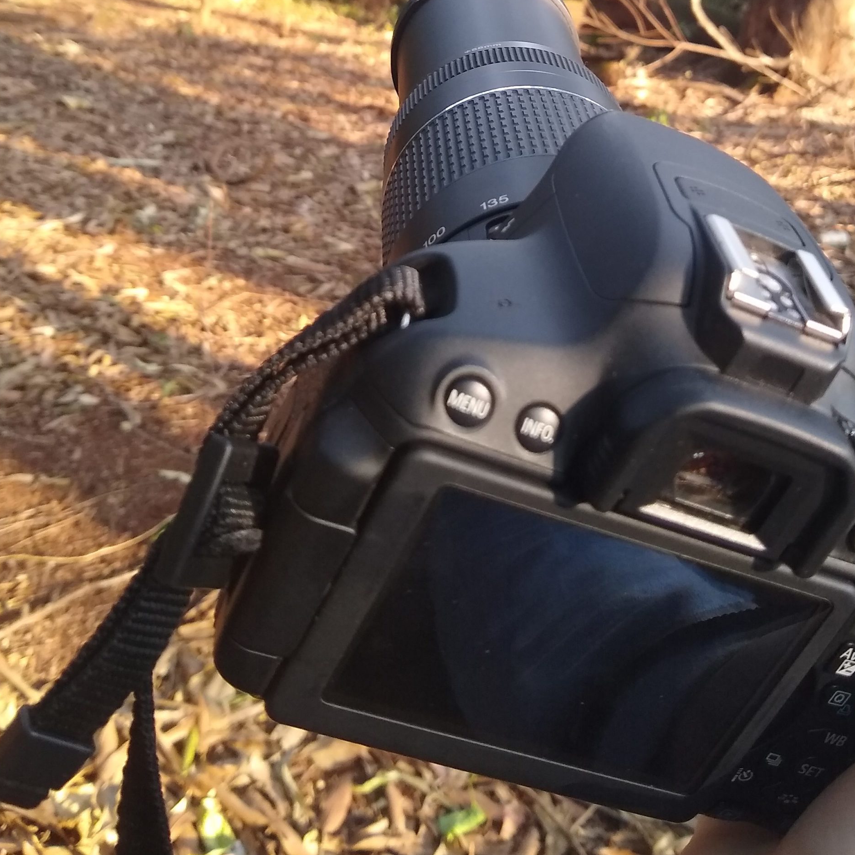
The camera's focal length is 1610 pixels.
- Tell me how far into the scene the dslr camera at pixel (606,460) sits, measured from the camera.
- The camera is 26 centimeters from the dslr camera at pixel (606,460).
